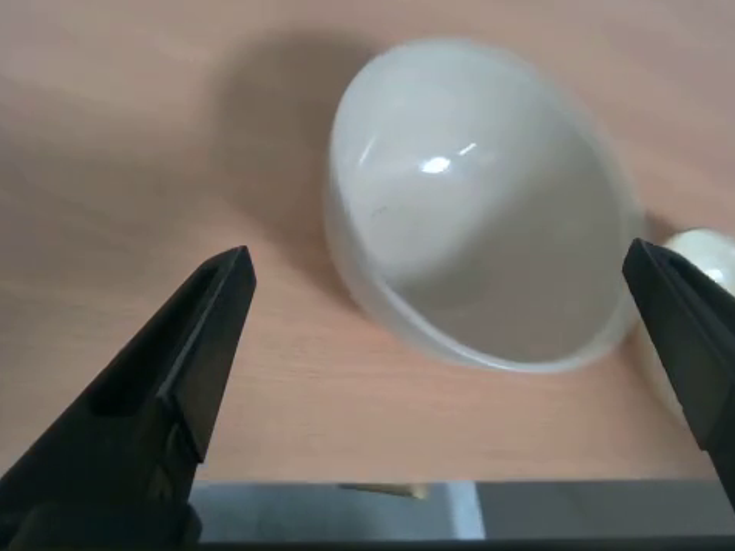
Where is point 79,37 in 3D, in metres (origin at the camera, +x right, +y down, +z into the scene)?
(-0.114, -0.094, 0.208)

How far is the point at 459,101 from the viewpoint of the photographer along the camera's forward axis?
0.232m

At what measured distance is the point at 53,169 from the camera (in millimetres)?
185

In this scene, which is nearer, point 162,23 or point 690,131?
point 162,23

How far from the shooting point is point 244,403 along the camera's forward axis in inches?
7.15

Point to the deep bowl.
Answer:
(468, 230)

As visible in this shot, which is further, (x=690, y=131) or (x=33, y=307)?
(x=690, y=131)

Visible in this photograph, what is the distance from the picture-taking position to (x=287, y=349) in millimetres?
195

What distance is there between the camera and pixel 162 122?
20.9 centimetres

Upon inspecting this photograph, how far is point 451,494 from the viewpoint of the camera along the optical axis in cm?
20.4

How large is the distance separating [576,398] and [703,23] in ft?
1.602

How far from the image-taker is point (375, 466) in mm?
192

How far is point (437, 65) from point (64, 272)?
16.4 cm

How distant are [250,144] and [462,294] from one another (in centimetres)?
11.7

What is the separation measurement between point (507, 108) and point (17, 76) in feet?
0.648

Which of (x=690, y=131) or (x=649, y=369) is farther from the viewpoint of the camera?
(x=690, y=131)

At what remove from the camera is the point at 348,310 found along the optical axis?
213 millimetres

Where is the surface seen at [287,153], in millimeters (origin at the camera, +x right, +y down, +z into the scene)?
(-35, -55, 229)
